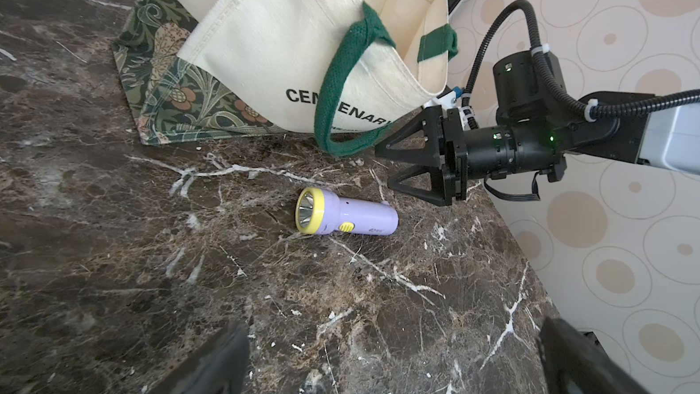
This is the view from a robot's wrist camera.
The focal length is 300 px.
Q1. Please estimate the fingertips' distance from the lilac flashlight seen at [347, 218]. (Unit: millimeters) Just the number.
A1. 232

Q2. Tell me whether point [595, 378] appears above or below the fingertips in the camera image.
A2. below

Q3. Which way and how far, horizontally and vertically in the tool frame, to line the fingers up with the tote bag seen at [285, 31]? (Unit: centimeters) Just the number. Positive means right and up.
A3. [-8.1, 7.3]

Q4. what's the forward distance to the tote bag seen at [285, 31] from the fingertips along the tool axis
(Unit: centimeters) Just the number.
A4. 18.1

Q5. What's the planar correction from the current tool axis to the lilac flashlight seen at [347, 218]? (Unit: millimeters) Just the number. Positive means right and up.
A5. [-49, -103]

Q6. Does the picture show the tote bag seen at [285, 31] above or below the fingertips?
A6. above

